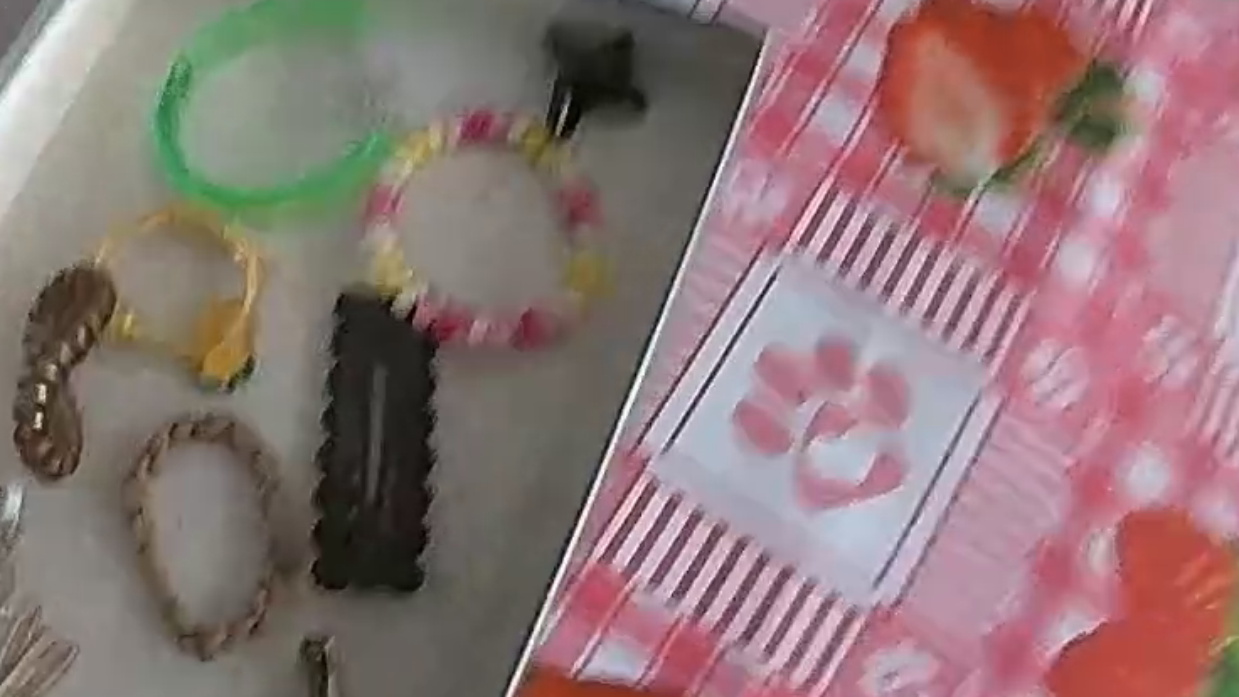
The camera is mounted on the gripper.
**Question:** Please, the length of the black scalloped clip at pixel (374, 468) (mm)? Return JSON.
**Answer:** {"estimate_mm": 76}

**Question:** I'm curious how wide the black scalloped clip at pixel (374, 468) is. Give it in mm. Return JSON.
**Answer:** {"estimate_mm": 28}

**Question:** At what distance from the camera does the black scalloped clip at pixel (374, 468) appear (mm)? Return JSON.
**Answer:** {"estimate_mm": 258}

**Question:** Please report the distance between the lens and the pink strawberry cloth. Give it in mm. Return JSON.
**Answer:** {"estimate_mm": 246}

